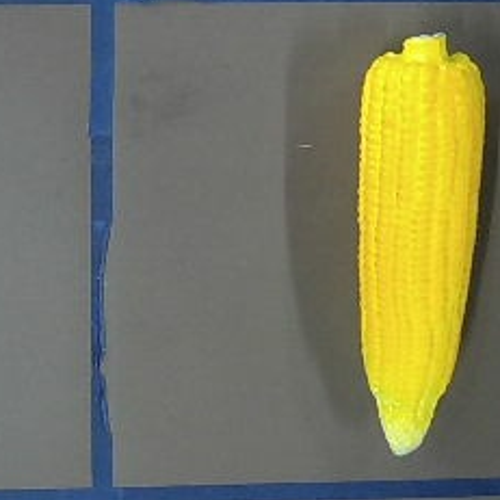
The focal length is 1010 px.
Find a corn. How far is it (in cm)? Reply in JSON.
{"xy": [425, 94], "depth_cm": 40.3}
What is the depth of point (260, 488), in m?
0.488
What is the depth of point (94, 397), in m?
0.473
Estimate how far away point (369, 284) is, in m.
0.434
